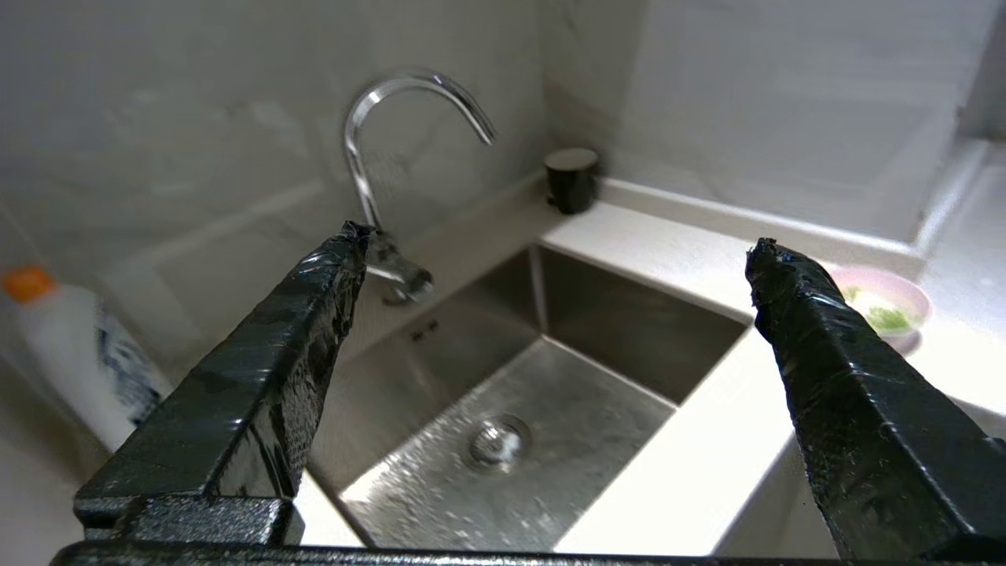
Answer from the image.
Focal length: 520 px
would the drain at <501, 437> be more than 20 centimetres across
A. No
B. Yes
A
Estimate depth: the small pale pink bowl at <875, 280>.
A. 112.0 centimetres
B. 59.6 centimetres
B
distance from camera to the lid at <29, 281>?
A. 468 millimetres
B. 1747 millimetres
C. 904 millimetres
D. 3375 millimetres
A
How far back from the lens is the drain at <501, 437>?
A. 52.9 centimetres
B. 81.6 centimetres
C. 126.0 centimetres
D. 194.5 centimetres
B
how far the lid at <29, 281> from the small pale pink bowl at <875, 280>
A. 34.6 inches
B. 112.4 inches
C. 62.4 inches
A
